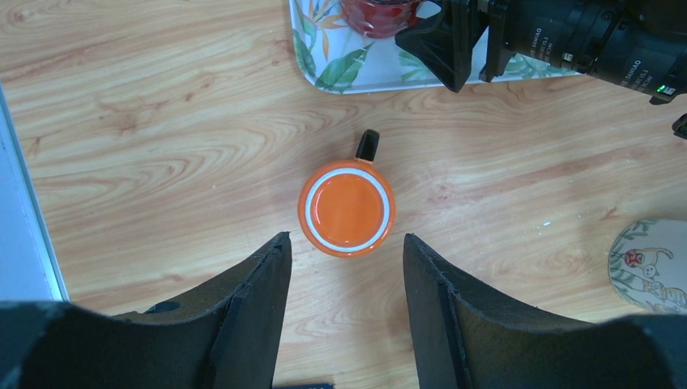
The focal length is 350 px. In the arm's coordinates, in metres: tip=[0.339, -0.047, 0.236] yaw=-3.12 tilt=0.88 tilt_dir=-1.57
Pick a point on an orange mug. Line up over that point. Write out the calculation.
Orange mug: pixel (347, 208)
Where the gripper would land: (341, 216)
Gap right in the picture ≈ 0.005 m
Gap up in the picture ≈ 0.006 m
Picture right, in the arm's axes = (cos(yaw), sin(yaw)) = (cos(-3.12), sin(-3.12)) = (-1.000, -0.022)
Picture up, in the arm's axes = (-sin(yaw), cos(yaw)) = (0.022, -1.000)
Move = gap right × picture right + gap up × picture up = 0.005 × (-1.000, -0.022) + 0.006 × (0.022, -1.000) = (-0.005, -0.006) m
Target = tip + move = (0.339, -0.047) + (-0.005, -0.006) = (0.334, -0.053) m
Length of the move = √((-0.005)² + (-0.006)²) = 0.008 m
Lined up already (within 0.02 m)? 0.008 < 0.02, so yes
